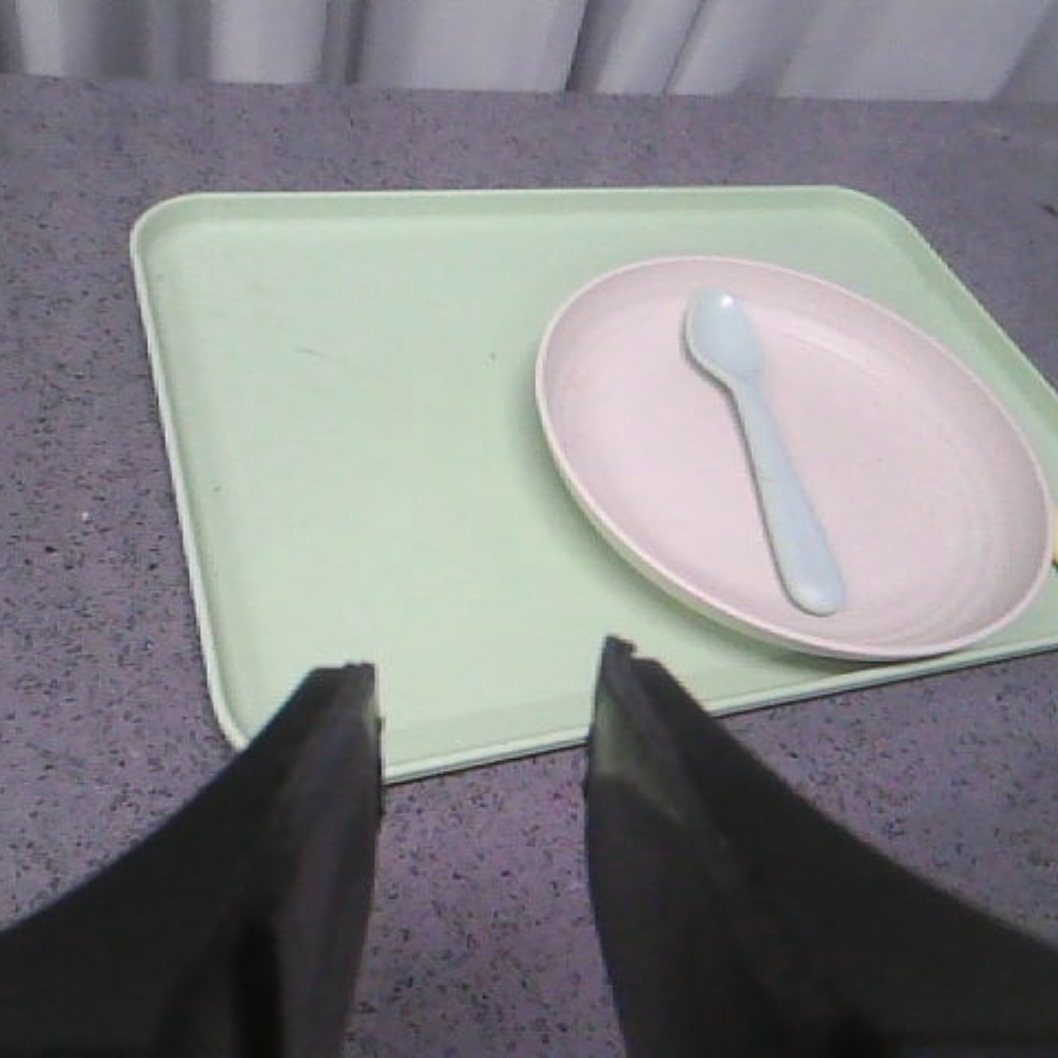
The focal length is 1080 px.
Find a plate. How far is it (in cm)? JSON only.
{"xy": [920, 474], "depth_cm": 44.0}
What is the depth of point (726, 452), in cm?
42.6
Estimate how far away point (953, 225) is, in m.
0.593
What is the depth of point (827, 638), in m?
0.369
